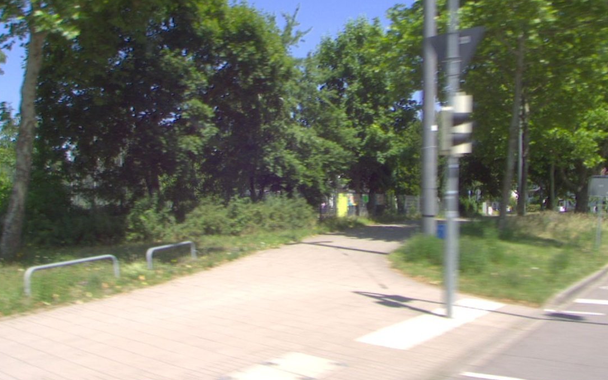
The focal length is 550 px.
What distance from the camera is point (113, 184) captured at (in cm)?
1868

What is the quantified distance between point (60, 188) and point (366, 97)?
16.3 meters

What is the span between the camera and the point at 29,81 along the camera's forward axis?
12.2 m

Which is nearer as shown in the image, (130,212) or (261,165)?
(130,212)

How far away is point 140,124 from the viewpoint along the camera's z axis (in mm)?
21941

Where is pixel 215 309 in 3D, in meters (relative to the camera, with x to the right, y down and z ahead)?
(-1.25, 1.63, 7.62)

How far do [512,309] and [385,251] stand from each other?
6.24 m

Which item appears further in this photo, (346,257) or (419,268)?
(346,257)

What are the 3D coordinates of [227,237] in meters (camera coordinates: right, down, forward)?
(-2.46, 1.46, 17.28)

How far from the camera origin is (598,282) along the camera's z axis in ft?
41.9

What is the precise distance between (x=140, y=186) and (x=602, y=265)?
46.4 ft

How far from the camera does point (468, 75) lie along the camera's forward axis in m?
8.04

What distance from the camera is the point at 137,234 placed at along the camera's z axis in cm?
1660

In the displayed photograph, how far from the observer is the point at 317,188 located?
76.2 ft

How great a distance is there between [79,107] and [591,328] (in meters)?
14.9

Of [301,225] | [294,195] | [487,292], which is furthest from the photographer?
[294,195]

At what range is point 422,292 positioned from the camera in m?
9.89

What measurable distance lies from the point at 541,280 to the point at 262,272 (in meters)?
5.22

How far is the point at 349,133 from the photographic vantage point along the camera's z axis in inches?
968

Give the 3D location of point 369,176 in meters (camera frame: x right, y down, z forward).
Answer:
(3.99, -0.80, 34.48)

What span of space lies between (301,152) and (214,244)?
35.2ft

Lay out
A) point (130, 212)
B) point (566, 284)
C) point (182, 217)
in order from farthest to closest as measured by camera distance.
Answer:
point (182, 217), point (130, 212), point (566, 284)

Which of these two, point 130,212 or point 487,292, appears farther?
point 130,212
